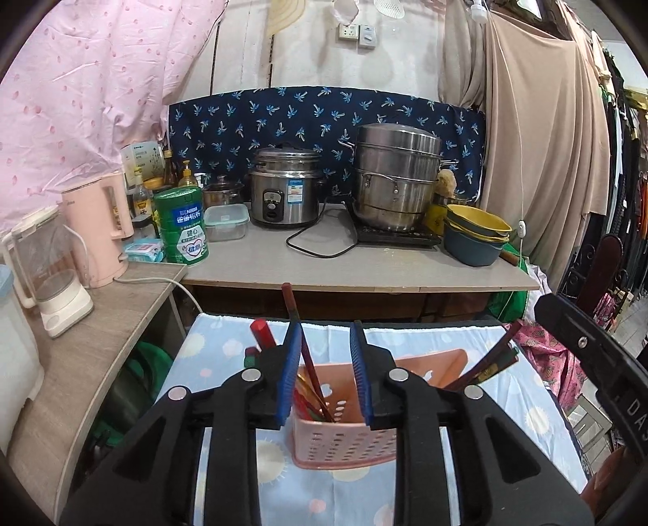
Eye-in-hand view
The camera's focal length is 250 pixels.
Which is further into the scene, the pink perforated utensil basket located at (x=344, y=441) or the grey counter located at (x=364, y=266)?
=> The grey counter.
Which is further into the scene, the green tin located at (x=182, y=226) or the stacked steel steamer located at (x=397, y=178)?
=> The stacked steel steamer.
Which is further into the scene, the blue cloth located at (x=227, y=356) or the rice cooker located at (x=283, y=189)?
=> The rice cooker.
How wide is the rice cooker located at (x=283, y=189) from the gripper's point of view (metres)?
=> 0.218 metres.
